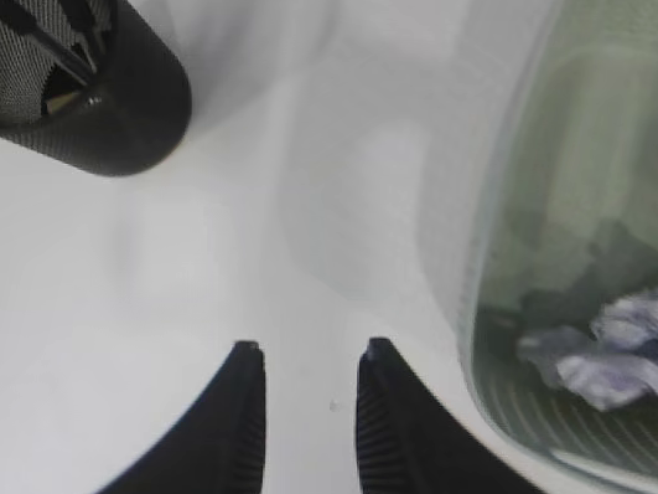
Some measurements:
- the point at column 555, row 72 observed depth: 30.7 centimetres
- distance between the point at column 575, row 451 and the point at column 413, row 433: 17.7 centimetres
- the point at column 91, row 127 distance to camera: 26.2 centimetres
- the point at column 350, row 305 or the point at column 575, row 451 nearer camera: The point at column 575, row 451
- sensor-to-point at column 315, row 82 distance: 32.0 centimetres
